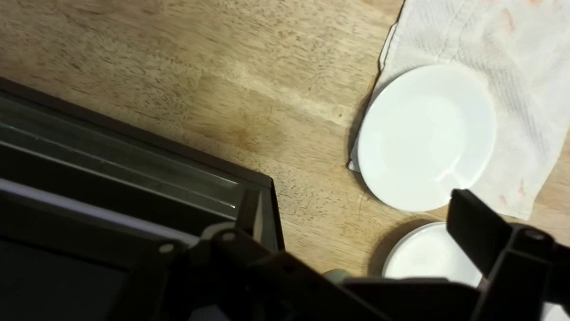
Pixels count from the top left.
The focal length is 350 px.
Input: What's the camera depth reading for the point at column 244, row 12? (Unit: inches) Digits only.
Output: 13.7
Input: Give the depth of the point at column 257, row 77 relative to the camera. (Unit: inches) Digits only.
Output: 14.5
Input: From the camera's point of view, how much farther is the point at column 547, row 223 than the point at column 478, row 80? (Unit: inches) Digits only.
Output: 3.1
Input: Between the point at column 320, row 3 and the point at column 270, row 238, which is nearer the lens?
Output: point at column 270, row 238
Input: What's the depth of the point at column 14, row 67 in this frame? (Unit: inches) Digits only.
Output: 13.0
Input: distance from the point at column 244, row 12 to the point at column 14, row 67? (Unit: inches) Digits only.
Output: 8.8
Input: Based on this photo, what's the distance between the point at column 478, row 80 and the point at column 547, row 223? (Unit: inches) Digits only.
Output: 9.6
